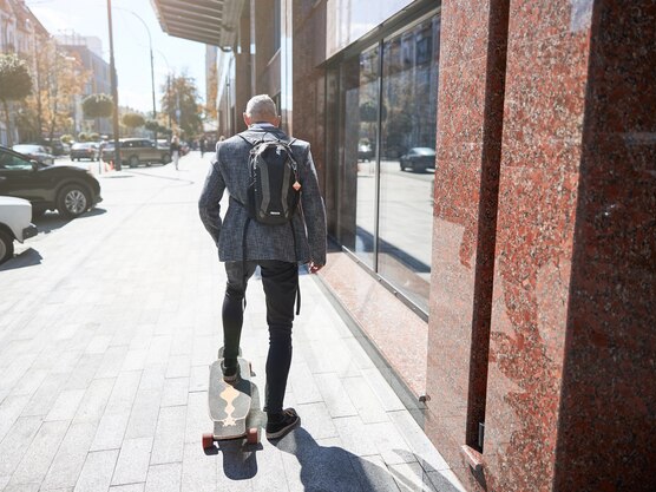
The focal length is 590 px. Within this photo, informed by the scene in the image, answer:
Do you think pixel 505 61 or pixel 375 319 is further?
pixel 375 319

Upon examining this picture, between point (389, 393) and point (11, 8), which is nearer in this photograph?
point (389, 393)

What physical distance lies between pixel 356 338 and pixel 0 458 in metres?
2.94

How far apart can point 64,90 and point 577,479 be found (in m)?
62.8

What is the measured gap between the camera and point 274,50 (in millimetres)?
15596

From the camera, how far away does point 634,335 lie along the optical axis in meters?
2.18

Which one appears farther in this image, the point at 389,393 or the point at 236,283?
the point at 389,393

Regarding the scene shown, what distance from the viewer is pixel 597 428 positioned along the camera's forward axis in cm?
222

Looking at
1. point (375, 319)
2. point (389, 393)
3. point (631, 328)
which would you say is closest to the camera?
point (631, 328)

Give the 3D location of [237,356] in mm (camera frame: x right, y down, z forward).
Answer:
(-617, 757, 4029)

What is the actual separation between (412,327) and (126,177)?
24.7 m

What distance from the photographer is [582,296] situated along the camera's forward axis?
213cm

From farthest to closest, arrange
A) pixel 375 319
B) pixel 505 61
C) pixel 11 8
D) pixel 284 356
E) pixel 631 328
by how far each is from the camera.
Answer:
pixel 11 8
pixel 375 319
pixel 284 356
pixel 505 61
pixel 631 328

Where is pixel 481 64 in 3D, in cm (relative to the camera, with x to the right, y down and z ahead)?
(71, -84, 275)

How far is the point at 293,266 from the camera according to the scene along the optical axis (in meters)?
3.42

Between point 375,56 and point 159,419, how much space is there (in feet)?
16.6

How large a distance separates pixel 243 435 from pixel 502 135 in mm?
2214

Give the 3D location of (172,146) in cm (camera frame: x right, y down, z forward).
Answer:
(-846, -540, 3214)

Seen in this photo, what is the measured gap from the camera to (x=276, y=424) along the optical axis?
3550 millimetres

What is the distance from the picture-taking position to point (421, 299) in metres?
5.85

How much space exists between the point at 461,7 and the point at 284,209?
137cm

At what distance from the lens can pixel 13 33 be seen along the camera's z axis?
64.2m

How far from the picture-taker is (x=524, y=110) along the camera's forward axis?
2367mm
